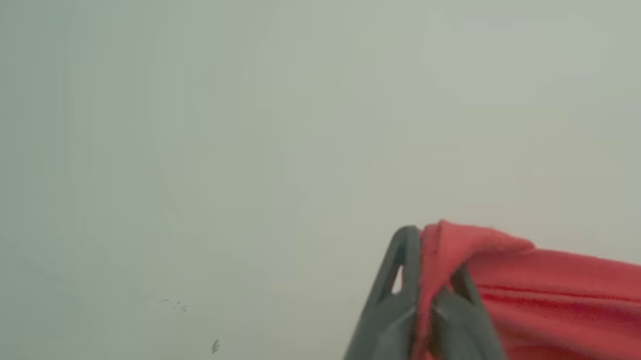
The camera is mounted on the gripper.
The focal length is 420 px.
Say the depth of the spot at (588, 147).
41.0 cm
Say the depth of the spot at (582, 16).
38.9 cm
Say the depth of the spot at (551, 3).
38.9 cm
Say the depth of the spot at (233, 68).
39.4 cm
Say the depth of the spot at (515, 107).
40.7 cm
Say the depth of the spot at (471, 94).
40.8 cm
